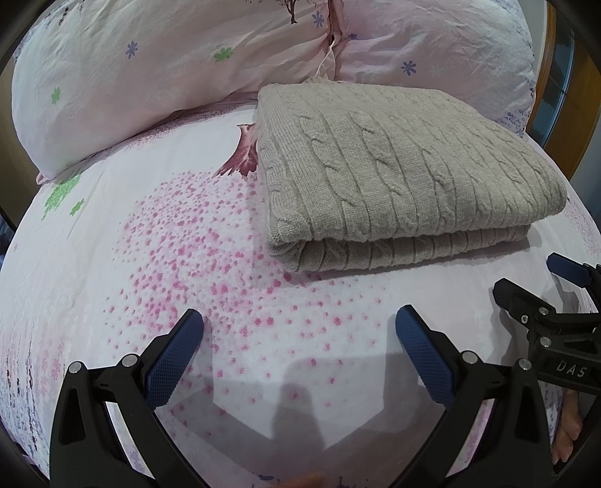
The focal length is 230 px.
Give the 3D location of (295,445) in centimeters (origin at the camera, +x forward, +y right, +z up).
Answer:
(7.8, -0.2, -9.2)

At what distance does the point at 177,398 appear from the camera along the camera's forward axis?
0.088 m

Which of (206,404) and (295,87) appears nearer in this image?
(206,404)

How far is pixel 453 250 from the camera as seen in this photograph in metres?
0.127

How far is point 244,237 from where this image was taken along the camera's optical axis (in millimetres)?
144

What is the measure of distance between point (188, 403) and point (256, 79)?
1.074 ft

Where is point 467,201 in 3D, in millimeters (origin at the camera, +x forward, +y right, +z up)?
(100, 91, 24)

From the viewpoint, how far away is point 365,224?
102 millimetres

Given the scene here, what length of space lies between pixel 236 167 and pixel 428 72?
28.9 cm

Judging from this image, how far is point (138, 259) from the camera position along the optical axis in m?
0.136

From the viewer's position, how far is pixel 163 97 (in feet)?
0.689

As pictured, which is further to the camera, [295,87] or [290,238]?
[295,87]

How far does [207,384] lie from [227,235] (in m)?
0.090

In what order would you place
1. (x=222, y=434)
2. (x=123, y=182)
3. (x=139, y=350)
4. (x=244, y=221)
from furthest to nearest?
(x=123, y=182)
(x=244, y=221)
(x=139, y=350)
(x=222, y=434)

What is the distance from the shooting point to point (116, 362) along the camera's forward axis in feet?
0.304

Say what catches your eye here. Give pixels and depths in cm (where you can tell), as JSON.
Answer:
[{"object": "pink flowered bed sheet", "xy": [169, 244], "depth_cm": 14.2}, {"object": "beige cable-knit sweater", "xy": [405, 169]}]

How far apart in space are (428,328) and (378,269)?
0.054 metres

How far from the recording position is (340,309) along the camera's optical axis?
118 mm
